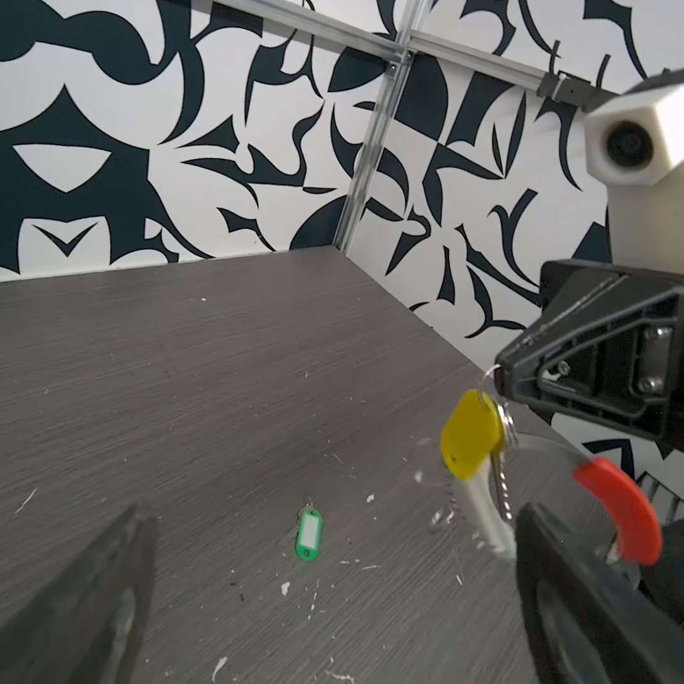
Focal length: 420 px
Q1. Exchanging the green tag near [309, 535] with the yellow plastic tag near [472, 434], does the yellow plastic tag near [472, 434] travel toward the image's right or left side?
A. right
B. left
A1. B

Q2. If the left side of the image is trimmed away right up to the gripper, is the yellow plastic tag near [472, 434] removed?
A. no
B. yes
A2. A

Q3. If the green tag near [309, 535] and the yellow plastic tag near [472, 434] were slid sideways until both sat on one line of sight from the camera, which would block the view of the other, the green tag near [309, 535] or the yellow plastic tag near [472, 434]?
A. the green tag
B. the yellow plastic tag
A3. B

